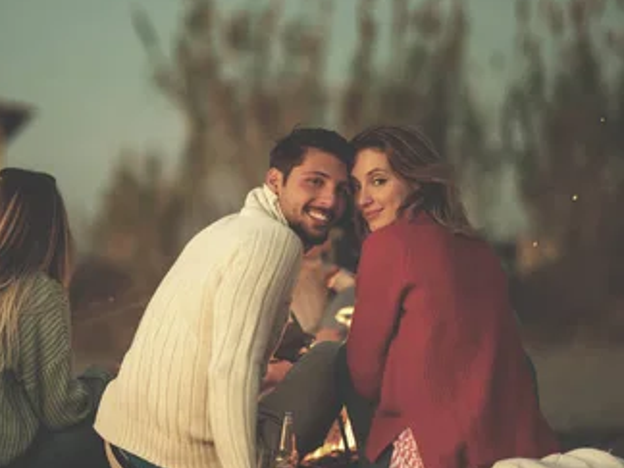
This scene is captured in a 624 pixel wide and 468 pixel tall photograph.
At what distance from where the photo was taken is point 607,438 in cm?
713

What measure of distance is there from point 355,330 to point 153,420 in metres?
0.74

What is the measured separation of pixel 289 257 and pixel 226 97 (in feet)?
28.4

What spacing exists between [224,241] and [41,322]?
818mm

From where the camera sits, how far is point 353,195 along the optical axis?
4939mm

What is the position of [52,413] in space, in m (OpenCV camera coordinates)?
(-0.93, 0.64, 4.89)

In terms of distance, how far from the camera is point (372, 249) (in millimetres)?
4627

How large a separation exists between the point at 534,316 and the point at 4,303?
946 centimetres

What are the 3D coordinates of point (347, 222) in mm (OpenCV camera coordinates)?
(183, -60, 7149)

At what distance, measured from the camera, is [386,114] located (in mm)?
13274

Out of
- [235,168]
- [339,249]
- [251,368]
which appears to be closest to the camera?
[251,368]

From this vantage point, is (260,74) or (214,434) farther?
(260,74)

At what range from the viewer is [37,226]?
4.77m

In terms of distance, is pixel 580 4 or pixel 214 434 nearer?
pixel 214 434

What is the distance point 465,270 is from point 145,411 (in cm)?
115

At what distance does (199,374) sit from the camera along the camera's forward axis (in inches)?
174

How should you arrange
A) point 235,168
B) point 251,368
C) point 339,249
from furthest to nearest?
point 235,168, point 339,249, point 251,368

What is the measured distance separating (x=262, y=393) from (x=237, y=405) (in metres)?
0.72

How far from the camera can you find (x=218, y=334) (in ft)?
13.9

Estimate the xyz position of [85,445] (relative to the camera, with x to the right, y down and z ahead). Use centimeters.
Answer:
(-83, 77, 498)

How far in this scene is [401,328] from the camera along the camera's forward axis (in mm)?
4586

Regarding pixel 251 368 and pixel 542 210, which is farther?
pixel 542 210

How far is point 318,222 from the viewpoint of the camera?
185 inches
